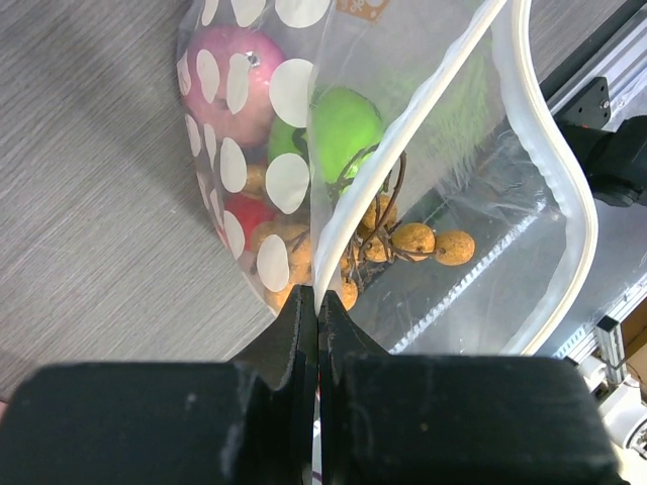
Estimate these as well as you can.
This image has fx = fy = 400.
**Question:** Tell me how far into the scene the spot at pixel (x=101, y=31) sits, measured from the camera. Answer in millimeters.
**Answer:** The spot at pixel (x=101, y=31) sits about 253 mm away.

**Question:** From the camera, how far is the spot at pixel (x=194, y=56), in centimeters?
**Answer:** Roughly 24.7 cm.

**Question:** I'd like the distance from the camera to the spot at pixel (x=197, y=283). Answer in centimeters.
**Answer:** The camera is 35.5 cm from the spot at pixel (x=197, y=283).

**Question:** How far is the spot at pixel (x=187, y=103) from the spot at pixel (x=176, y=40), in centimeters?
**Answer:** Straight line: 4.5 cm.

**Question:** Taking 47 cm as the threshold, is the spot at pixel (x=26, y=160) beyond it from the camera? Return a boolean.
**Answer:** false

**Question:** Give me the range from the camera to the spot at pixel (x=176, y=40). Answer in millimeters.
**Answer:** Close to 274 mm.

